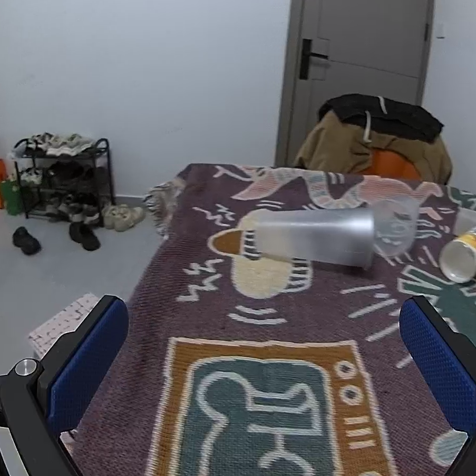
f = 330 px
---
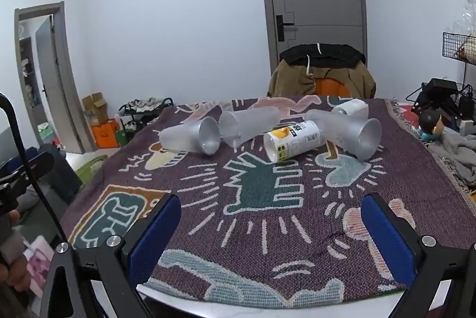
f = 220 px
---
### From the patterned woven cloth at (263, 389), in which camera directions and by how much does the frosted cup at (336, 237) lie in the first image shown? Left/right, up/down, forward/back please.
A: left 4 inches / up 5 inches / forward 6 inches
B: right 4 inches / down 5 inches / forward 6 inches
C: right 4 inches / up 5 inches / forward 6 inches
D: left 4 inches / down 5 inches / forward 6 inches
C

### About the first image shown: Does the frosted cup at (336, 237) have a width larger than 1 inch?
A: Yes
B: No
A

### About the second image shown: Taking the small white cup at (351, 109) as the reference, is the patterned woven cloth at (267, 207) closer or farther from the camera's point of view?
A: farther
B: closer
B

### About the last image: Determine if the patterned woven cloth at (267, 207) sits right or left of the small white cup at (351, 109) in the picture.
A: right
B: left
B

